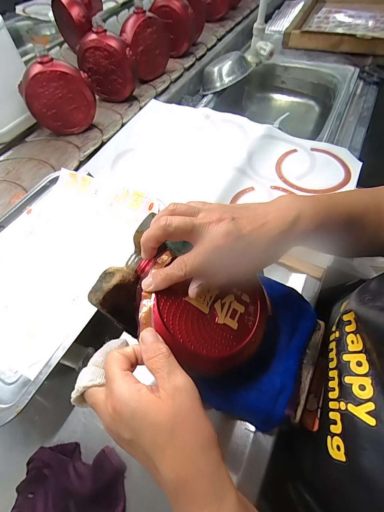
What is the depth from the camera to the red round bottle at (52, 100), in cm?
54.4
